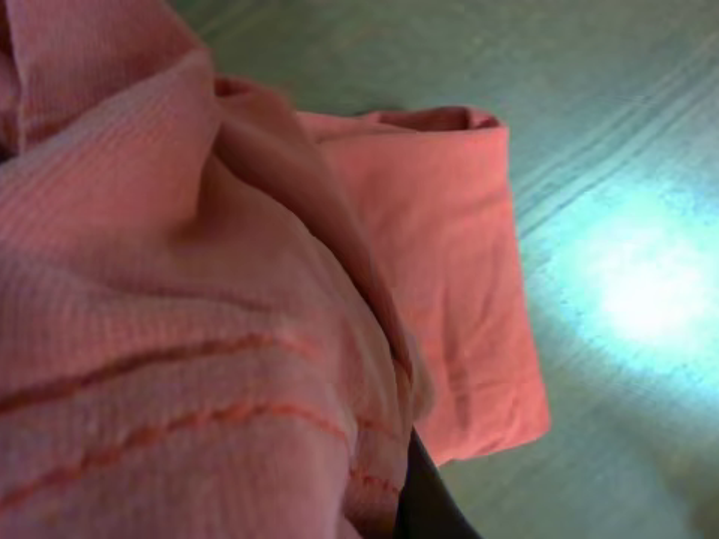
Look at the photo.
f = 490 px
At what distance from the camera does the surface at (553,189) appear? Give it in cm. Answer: 25.8 cm
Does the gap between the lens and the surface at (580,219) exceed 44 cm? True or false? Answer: False
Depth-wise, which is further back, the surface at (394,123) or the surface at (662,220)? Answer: The surface at (662,220)
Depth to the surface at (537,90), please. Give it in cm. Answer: 25.1 cm
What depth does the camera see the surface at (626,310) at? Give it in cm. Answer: 27.4 cm
